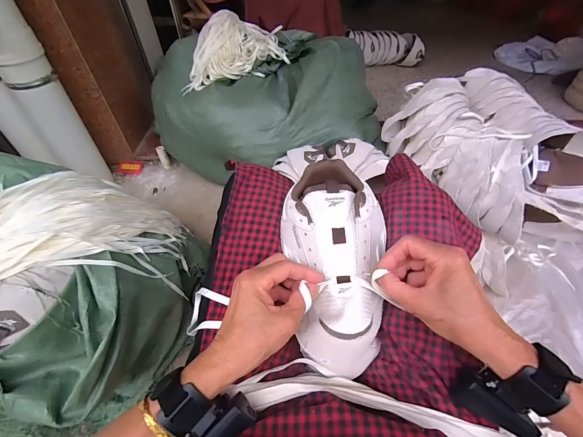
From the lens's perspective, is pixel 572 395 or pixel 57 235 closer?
pixel 572 395

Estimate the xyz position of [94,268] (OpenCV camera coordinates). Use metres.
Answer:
(-0.331, 0.083, 0.500)

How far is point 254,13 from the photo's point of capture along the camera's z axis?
1.103m

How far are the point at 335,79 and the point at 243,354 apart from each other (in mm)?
773

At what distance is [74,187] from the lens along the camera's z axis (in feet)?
1.879

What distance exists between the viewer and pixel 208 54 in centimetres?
81.1

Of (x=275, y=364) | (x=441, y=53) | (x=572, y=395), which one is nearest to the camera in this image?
(x=572, y=395)

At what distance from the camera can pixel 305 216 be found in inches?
14.07

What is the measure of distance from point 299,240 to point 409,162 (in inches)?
8.05

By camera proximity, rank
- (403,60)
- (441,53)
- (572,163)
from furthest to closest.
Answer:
(441,53)
(403,60)
(572,163)

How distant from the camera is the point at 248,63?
83.6cm

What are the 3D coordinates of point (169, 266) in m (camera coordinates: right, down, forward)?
(-0.258, 0.102, 0.632)

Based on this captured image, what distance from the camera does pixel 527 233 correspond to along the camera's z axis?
834mm

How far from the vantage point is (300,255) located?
0.365 metres

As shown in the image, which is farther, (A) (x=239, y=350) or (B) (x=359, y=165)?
(B) (x=359, y=165)

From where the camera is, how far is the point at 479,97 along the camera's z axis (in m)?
0.783

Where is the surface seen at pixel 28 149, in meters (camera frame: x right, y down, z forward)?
(-0.789, -0.208, 0.883)

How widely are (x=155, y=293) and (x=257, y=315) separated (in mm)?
391

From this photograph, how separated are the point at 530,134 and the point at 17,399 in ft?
3.552

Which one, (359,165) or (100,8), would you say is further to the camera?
(100,8)

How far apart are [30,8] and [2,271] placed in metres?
0.664

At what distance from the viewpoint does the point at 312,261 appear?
1.157 feet

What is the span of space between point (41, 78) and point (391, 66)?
135.9 cm
